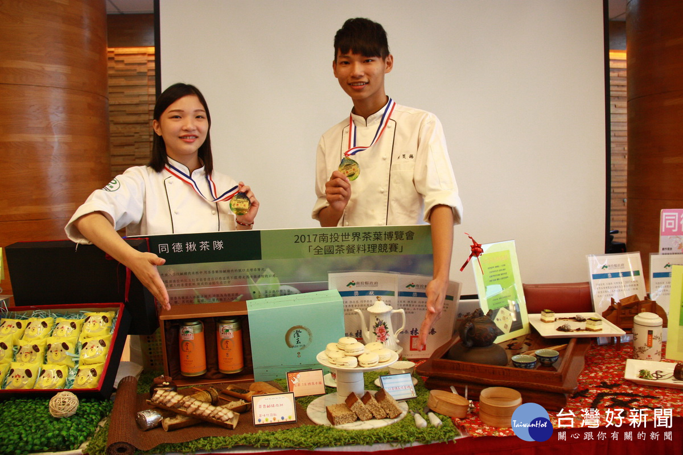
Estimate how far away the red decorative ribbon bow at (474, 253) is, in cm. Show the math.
Edges: (465, 232), (462, 271)
Real size ~ 11.5 cm
Size in pixels = sqrt((465 - 462)**2 + (271 - 232)**2) = 39 px
Focal length ~ 490 px
Depth = focal length * real size / size in pixels = 490 * 11.5 / 39 = 144.5 cm
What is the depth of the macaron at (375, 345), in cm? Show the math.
Edges: (364, 348), (383, 344)
Real size ~ 4.7 cm
Size in pixels = sqrt((383 - 364)**2 + (348 - 344)**2) = 19 px
Depth = focal length * real size / size in pixels = 490 * 4.7 / 19 = 121.2 cm
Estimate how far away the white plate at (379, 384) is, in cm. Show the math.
Edges: (373, 382), (418, 381)
Real size ~ 12.0 cm
Size in pixels = sqrt((418 - 373)**2 + (382 - 381)**2) = 45 px
Depth = focal length * real size / size in pixels = 490 * 12.0 / 45 = 130.7 cm
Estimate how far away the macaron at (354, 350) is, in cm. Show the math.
Edges: (344, 352), (364, 347)
Real size ~ 4.9 cm
Size in pixels = sqrt((364 - 344)**2 + (352 - 347)**2) = 21 px
Depth = focal length * real size / size in pixels = 490 * 4.9 / 21 = 114.3 cm
